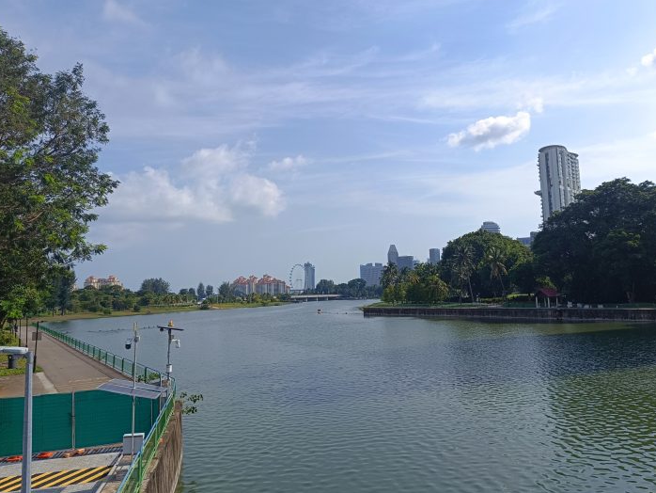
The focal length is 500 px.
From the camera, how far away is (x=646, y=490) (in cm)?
1637

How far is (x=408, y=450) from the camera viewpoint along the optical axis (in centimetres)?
2113

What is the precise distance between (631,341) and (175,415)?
49.3m

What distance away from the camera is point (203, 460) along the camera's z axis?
20811 mm

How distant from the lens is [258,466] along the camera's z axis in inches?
786

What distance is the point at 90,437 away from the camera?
58.0ft

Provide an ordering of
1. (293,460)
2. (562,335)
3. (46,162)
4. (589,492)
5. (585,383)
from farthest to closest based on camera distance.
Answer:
(562,335) → (585,383) → (46,162) → (293,460) → (589,492)

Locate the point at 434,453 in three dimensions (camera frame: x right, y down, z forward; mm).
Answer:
(4411, 8546, 20637)

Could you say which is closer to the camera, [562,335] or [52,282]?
[52,282]

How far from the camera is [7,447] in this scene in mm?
17041

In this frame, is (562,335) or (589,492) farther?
(562,335)

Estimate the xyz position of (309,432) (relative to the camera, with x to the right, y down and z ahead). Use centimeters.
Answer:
(-87, 891, 2413)

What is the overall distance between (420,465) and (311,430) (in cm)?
667

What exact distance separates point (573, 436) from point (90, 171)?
28354 millimetres

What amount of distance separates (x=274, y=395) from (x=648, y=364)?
28.4 m

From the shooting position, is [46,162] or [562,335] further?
[562,335]

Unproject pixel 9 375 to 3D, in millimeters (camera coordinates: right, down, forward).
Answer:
(-21435, 8705, 34268)

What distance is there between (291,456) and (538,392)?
17258 millimetres

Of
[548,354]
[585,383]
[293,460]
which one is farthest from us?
[548,354]

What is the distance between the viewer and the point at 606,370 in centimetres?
3651

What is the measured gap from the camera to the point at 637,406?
26166 millimetres

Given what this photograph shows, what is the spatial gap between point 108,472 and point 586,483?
15688mm

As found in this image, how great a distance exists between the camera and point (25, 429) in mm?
8780
